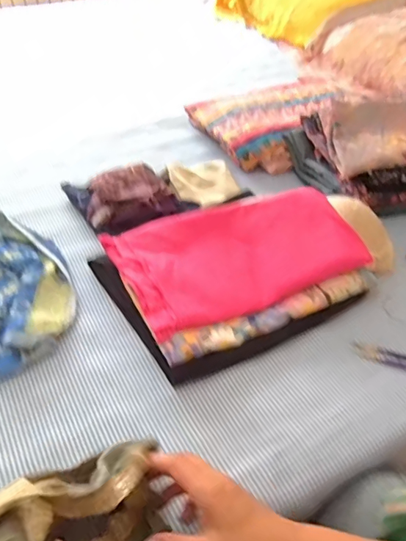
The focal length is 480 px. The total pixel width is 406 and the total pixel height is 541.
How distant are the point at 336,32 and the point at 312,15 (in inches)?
3.72

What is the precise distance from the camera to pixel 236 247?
66.8 centimetres

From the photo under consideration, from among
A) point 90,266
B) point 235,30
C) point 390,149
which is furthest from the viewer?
point 235,30

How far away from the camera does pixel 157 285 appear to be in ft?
1.99

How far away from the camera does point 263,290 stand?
639 mm

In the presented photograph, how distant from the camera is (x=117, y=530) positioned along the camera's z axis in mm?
421

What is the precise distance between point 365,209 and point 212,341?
0.33 m

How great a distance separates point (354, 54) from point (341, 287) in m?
0.79

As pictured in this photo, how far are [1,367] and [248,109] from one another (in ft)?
2.17

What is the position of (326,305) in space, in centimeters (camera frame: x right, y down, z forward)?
(16.3, 4.6, 62.7)

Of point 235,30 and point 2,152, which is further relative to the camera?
point 235,30

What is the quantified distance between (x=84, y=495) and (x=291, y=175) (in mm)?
670

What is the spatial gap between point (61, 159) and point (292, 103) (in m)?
0.48

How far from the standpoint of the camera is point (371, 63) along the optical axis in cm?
113.9

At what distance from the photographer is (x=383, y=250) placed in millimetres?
701

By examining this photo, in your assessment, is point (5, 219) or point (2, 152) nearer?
point (5, 219)

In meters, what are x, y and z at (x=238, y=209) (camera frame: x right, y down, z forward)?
(0.052, -0.088, 0.695)

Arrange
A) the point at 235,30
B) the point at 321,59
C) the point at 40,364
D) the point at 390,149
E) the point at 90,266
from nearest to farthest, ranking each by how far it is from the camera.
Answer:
the point at 40,364, the point at 90,266, the point at 390,149, the point at 321,59, the point at 235,30

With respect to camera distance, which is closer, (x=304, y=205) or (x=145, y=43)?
(x=304, y=205)

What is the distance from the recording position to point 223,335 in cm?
58.6

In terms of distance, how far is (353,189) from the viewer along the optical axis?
2.532 feet

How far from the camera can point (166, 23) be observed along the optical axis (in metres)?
1.64

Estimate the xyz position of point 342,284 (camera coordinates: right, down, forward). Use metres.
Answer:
(0.188, 0.019, 0.638)
